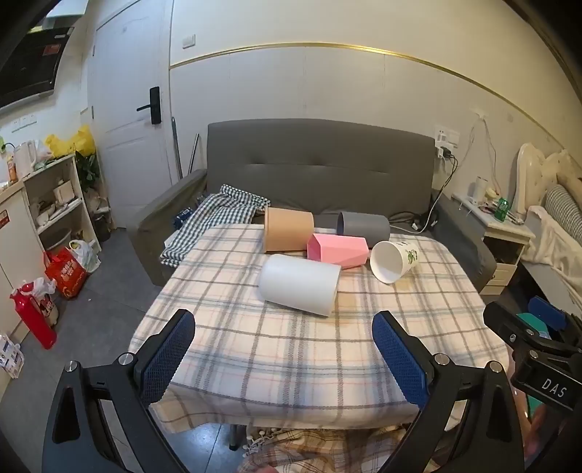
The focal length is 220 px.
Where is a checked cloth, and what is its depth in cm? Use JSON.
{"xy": [259, 362], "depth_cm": 24.1}
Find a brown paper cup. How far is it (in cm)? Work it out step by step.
Pixel: (287, 229)
Edges: (264, 229), (313, 232)
Size in pixels = sqrt((313 - 264)^2 + (232 - 229)^2) = 49 px
Real size: about 8.7 cm
Distance = focal length * real size / size in pixels = 220 * 8.7 / 49 = 39.1 cm
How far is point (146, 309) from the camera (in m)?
0.94
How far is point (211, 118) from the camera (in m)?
1.05
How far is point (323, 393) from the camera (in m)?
0.20
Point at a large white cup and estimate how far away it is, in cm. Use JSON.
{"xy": [391, 258], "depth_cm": 34.3}
